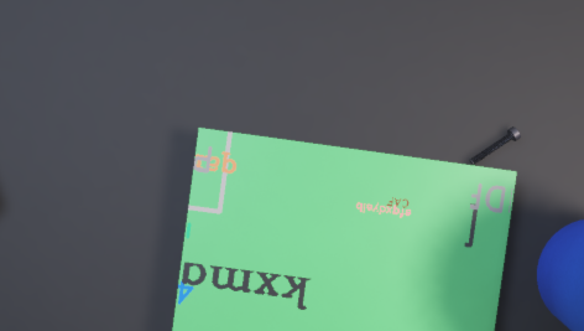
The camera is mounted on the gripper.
what is distance between the book near column 330, row 325 and the bolt near column 493, row 148
Report lengths in m.
0.098

What depth would a depth sensor at the camera report for the bolt near column 493, row 148 (m)?
0.242

Would you say the spot at pixel column 109, row 215 lies more than 0.35 meters from where the camera is?
No.

Compute the depth of the spot at pixel column 572, row 289 in camera coordinates. Report lengths in m.
0.198

Let me check the distance from the spot at pixel column 245, row 167 to the spot at pixel column 42, row 324. Report lengths in m.
0.109

Estimate, in the real 3D scene, the distance from the spot at pixel column 572, row 289 to the spot at pixel column 111, row 68. Report lengths in m.
0.196

Does the book near column 330, row 325 lie beyond 0.4 meters of the camera?
No.

distance from camera to the spot at pixel column 111, row 68 (m)?
0.251

